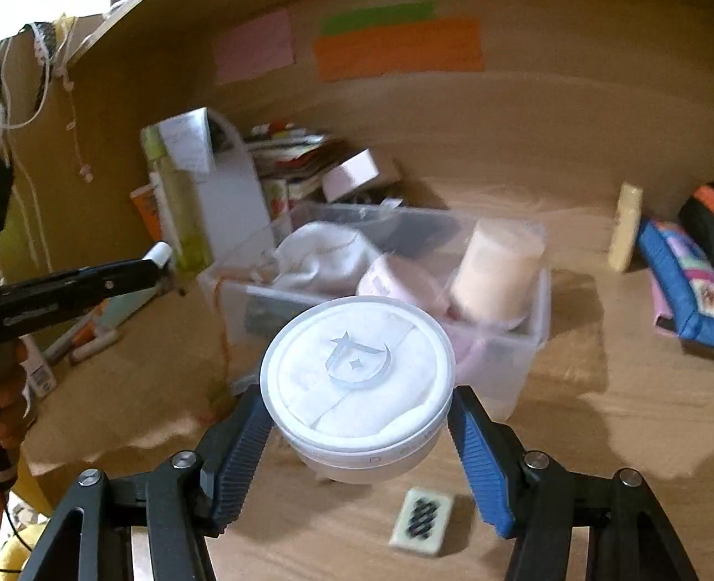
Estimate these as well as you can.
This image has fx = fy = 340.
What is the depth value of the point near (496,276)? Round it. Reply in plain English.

The estimated depth of the point near (496,276) from the camera is 8 inches.

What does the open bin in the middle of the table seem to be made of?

Clear plastic

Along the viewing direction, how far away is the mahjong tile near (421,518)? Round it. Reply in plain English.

The photo places the mahjong tile near (421,518) at a depth of 6 inches.

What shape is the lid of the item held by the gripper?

Round

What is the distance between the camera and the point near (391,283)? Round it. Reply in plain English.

In camera coordinates, the point near (391,283) has a depth of 9 inches.

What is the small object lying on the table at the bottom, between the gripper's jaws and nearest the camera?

A mahjong tile

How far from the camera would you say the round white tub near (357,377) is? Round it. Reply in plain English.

The range from the camera to the round white tub near (357,377) is 4 inches.

